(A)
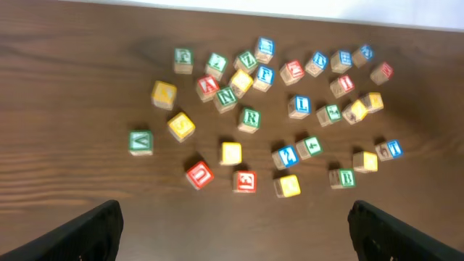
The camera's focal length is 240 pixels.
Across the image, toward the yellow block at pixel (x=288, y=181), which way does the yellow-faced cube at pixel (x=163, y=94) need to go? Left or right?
right
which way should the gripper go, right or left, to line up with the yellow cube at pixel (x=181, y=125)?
left
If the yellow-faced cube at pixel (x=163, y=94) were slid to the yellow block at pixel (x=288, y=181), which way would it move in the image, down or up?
down
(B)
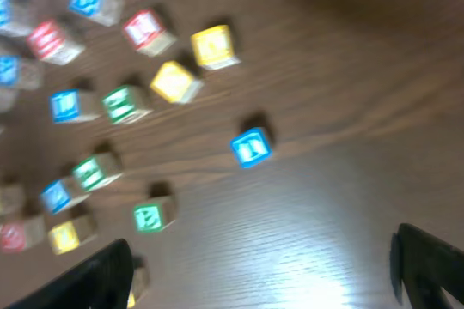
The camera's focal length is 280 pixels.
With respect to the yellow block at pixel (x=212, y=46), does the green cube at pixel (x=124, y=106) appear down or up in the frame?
down
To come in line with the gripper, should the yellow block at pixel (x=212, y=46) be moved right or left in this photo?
right
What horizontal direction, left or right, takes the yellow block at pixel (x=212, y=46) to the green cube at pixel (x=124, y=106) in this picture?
left
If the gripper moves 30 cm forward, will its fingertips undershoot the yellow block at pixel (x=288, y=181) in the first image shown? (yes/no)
no
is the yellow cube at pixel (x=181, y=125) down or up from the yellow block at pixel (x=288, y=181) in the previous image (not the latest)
up
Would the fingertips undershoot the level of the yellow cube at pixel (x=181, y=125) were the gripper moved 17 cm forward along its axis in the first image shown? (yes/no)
yes
